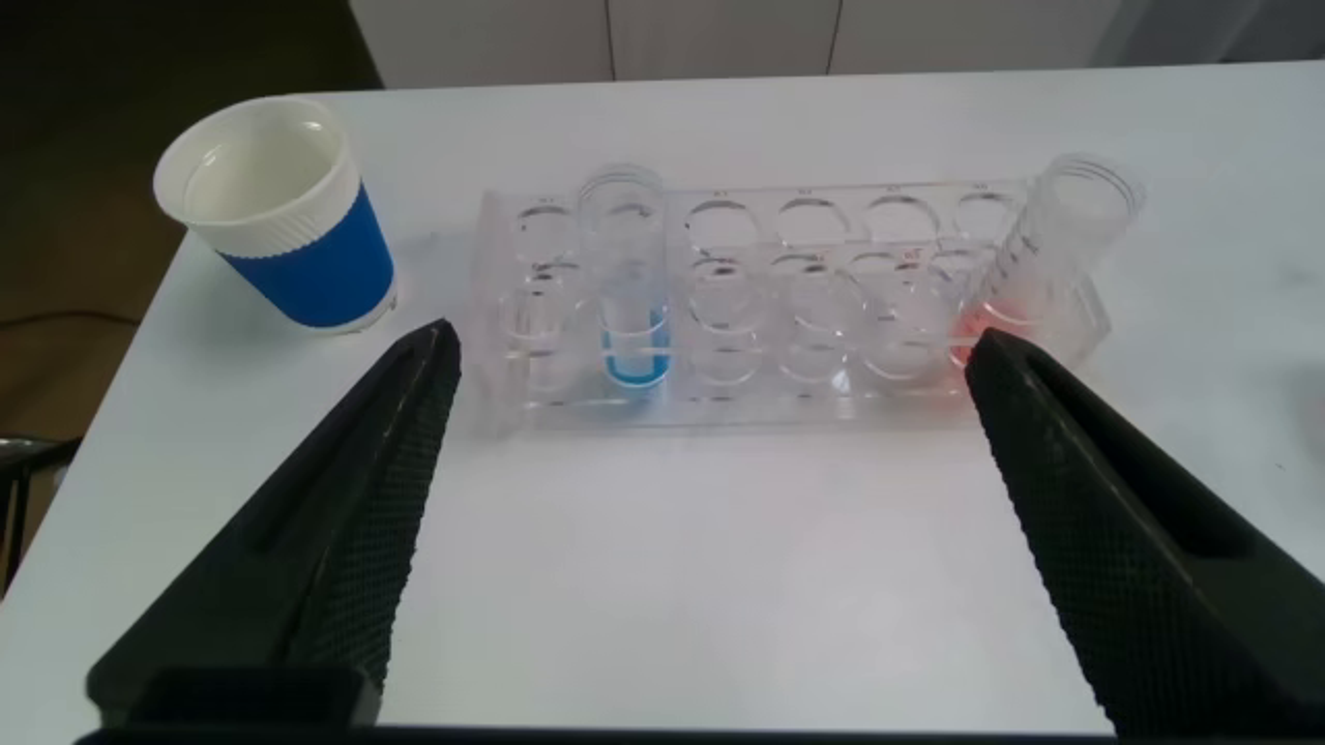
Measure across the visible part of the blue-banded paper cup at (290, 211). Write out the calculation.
Real size ≈ 7.1 cm
Edges: (239, 272), (347, 147)
Size in the image = √((347 - 239)² + (272 - 147)²) = 165 px
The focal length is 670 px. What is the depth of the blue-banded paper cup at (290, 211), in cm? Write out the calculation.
Depth = focal length × real size / size in the image = 670 × 7.1 / 165 = 28.8 cm
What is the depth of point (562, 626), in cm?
26.0
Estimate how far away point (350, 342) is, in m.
0.332
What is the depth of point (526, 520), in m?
0.282
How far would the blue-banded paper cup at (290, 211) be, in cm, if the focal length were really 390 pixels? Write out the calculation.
Depth = focal length × real size / size in the image = 390 × 7.1 / 165 = 16.8 cm
